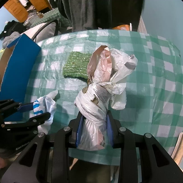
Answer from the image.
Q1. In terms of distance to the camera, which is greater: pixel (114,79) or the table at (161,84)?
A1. the table at (161,84)

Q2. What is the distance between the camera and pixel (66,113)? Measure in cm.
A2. roughly 21.0 cm

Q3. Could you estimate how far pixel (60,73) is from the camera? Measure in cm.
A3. roughly 23.8 cm

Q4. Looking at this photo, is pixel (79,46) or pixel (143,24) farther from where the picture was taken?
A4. pixel (143,24)

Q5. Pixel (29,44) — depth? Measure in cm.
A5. roughly 22.9 cm

